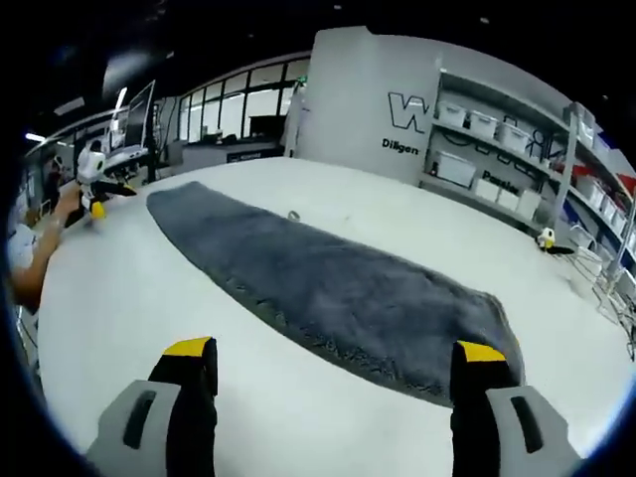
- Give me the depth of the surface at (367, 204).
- 52.2 centimeters
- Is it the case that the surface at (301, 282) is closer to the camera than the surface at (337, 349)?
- no
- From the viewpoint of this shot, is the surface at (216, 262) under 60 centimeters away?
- yes
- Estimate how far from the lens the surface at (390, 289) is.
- 23.2 centimeters
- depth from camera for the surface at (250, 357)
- 14.7 centimeters
